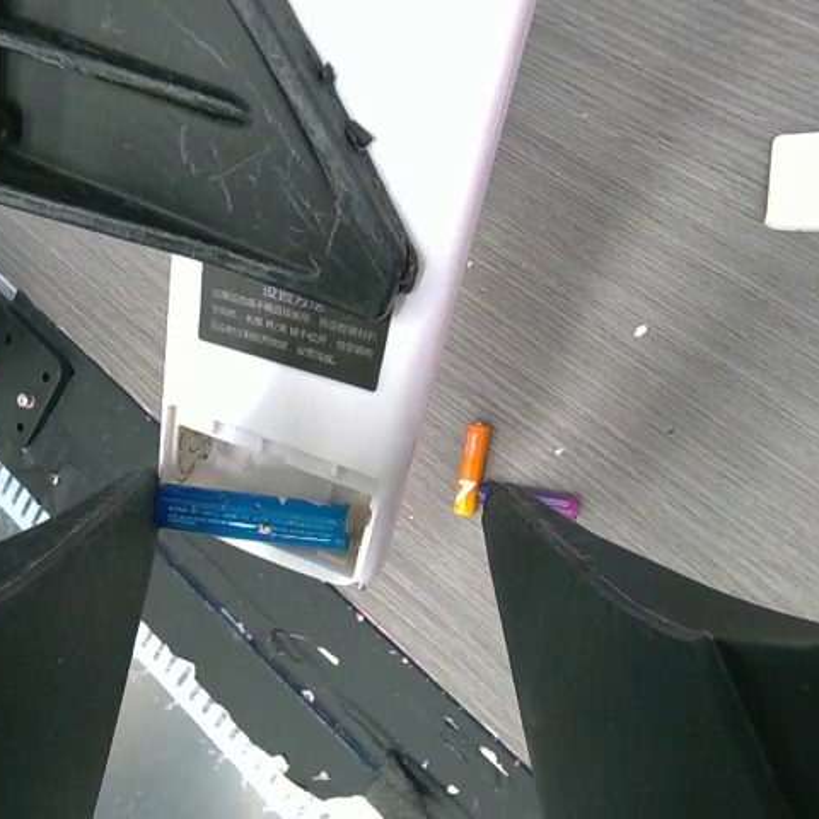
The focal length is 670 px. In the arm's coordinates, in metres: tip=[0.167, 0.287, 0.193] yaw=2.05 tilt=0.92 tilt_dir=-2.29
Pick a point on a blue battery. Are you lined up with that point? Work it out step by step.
Blue battery: at (284, 521)
Spot straight below the gripper: (321, 489)
Error right in the picture ≈ -0.001 m
Error up in the picture ≈ -0.004 m
Picture right, in the arm's axes = (cos(yaw), sin(yaw)) = (cos(2.05), sin(2.05)) = (-0.461, 0.887)
Picture up, in the arm's axes = (-sin(yaw), cos(yaw)) = (-0.887, -0.461)
Move = error right × picture right + error up × picture up = -0.001 × (-0.461, 0.887) + (-0.004) × (-0.887, -0.461) = (0.004, 0.001) m
New position = tip + move = (0.167, 0.287) + (0.004, 0.001) = (0.171, 0.288) m
Length of the move = √(0.004² + 0.001²) = 0.004 m
Lined up (within 0.02 m)? 0.004 < 0.02, so yes
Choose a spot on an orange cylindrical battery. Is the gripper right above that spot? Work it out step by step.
Orange cylindrical battery: at (473, 464)
Spot straight below the gripper: (321, 489)
Error right in the picture ≈ -0.006 m, ignoring height (the point only appears right of the landing spot because of the viewpoint)
Error up in the picture ≈ -0.013 m, ignoring height (the point only appears above the landing spot because of the viewpoint)
Picture right, in the arm's axes = (cos(yaw), sin(yaw)) = (cos(2.05), sin(2.05)) = (-0.461, 0.887)
Picture up, in the arm's axes = (-sin(yaw), cos(yaw)) = (-0.887, -0.461)
Move = error right × picture right + error up × picture up = -0.006 × (-0.461, 0.887) + (-0.013) × (-0.887, -0.461) = (0.014, 0.001) m
New position = tip + move = (0.167, 0.287) + (0.014, 0.001) = (0.181, 0.288) m
Length of the move = √(0.014² + 0.001²) = 0.014 m
Lined up (within 0.02 m)? 0.014 < 0.02, so yes
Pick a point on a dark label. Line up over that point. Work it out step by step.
Dark label: at (249, 316)
Spot straight below the gripper: (321, 489)
Error right in the picture ≈ 0.000 m
Error up in the picture ≈ 0.036 m
Picture right, in the arm's axes = (cos(yaw), sin(yaw)) = (cos(2.05), sin(2.05)) = (-0.461, 0.887)
Picture up, in the arm's axes = (-sin(yaw), cos(yaw)) = (-0.887, -0.461)
Move = error right × picture right + error up × picture up = 0.000 × (-0.461, 0.887) + 0.036 × (-0.887, -0.461) = (-0.032, -0.017) m
New position = tip + move = (0.167, 0.287) + (-0.032, -0.017) = (0.135, 0.270) m
Length of the move = √((-0.032)² + (-0.017)²) = 0.036 m
Lined up to begin with (within 0.02 m)? 0.036 ≥ 0.02, so no
